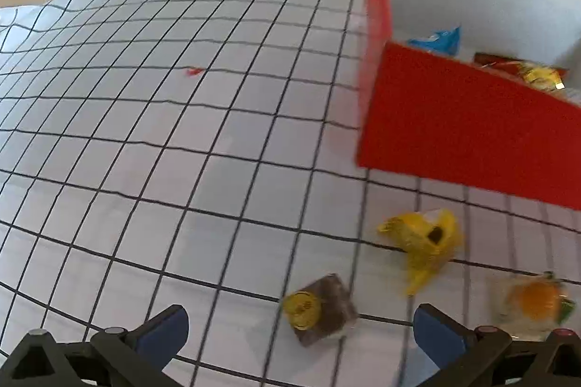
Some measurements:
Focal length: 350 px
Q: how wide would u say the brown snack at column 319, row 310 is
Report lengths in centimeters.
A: Approx. 3.3 centimeters
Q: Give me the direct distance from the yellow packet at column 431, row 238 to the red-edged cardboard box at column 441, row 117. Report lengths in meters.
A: Approx. 0.070 meters
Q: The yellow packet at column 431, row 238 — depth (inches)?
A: Approx. 7.1 inches
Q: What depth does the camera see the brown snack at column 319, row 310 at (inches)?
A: Approx. 6.9 inches
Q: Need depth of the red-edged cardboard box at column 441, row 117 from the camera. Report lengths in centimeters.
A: Approx. 18.6 centimeters
